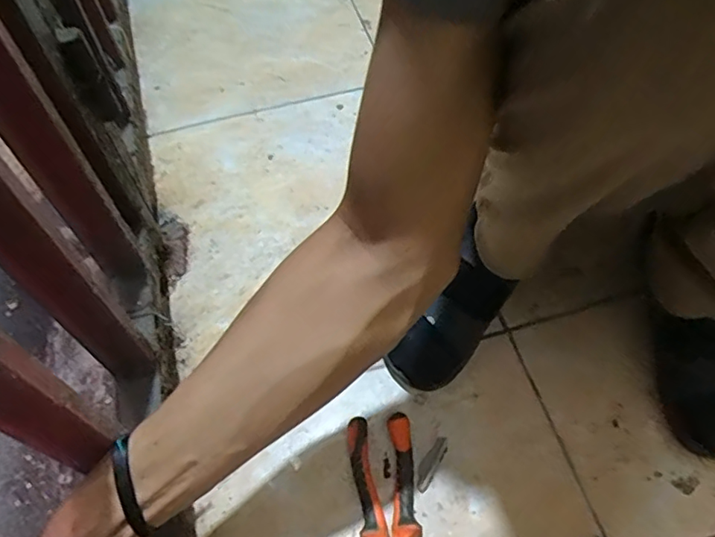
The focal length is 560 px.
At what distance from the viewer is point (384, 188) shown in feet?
0.936

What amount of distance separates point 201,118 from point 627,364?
2.020 feet

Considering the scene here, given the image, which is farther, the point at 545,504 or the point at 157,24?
the point at 157,24

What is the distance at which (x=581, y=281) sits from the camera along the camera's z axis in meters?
0.615

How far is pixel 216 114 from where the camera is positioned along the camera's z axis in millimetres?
784

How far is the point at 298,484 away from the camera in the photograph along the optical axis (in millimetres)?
511

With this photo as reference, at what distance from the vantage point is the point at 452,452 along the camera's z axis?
1.695ft

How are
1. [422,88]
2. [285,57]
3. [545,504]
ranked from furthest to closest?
1. [285,57]
2. [545,504]
3. [422,88]

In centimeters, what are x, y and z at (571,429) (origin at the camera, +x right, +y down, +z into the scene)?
(20.3, 15.2, 53.3)

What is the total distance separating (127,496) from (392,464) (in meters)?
0.245

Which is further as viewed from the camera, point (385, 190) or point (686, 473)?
point (686, 473)

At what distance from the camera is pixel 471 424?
1.744 ft

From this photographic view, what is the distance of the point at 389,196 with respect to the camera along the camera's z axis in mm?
287

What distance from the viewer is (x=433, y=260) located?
0.317 metres

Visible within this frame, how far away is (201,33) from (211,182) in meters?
0.315

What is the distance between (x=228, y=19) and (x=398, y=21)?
75.3 cm

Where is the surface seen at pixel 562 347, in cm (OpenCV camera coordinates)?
(21.3, 8.2, 58.3)

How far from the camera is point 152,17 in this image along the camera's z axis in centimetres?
90.5

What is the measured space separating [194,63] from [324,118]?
238mm

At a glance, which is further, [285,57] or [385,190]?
[285,57]

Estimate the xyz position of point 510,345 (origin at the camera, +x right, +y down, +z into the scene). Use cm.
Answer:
(15.7, 7.9, 57.7)

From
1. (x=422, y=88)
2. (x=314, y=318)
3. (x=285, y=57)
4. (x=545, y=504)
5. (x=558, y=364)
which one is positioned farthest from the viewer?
(x=285, y=57)

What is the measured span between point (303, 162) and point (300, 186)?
0.141 feet
